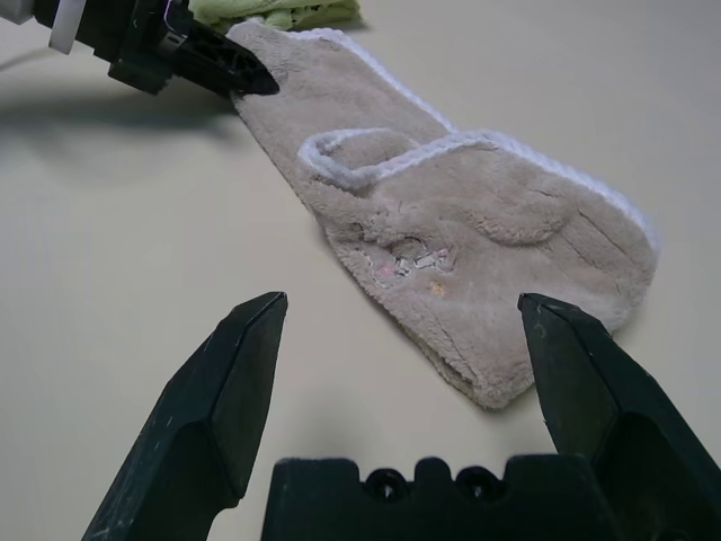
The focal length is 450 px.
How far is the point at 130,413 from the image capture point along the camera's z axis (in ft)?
0.523

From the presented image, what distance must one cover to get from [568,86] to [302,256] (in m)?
0.258

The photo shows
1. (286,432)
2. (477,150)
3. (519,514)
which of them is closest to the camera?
(519,514)

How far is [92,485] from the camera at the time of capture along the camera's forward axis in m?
0.145

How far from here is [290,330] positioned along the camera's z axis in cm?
18.6

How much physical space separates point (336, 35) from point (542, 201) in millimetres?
208

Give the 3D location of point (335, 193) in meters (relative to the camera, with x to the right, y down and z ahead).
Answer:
(-0.008, -0.038, 0.203)

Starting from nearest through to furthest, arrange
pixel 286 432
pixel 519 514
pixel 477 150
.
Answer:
pixel 519 514 < pixel 286 432 < pixel 477 150

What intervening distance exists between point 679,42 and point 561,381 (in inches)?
19.55

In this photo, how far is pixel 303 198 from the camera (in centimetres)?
23.1

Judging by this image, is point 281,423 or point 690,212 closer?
point 281,423

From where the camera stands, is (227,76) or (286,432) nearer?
(286,432)

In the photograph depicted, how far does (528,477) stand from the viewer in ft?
0.200

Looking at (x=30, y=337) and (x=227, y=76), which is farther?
(x=227, y=76)

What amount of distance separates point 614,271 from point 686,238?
7.1 cm

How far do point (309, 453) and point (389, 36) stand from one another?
1.043 feet

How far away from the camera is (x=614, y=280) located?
19.4 cm

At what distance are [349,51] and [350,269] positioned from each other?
192 millimetres

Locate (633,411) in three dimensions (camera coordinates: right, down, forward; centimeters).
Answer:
(4.7, 2.3, 7.4)

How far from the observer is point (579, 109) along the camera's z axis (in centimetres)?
30.6

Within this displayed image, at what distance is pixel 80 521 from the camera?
0.139 meters

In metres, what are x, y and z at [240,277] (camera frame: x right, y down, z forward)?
(-0.051, 0.001, 0.201)

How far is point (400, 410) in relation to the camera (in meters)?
0.169
